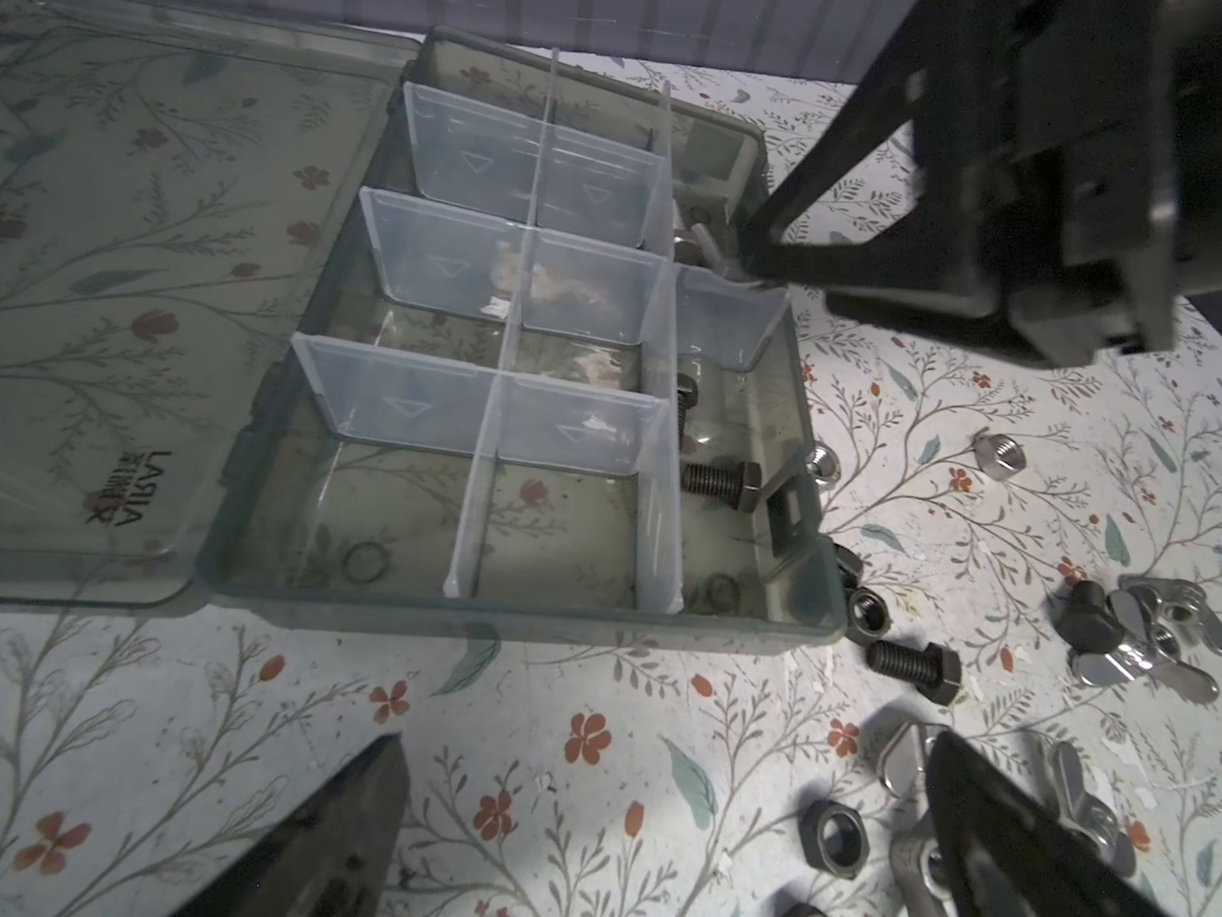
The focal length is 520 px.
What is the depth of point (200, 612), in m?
0.174
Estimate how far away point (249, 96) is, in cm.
28.8
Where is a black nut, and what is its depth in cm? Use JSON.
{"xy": [833, 838], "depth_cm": 19.3}
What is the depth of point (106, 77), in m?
0.267
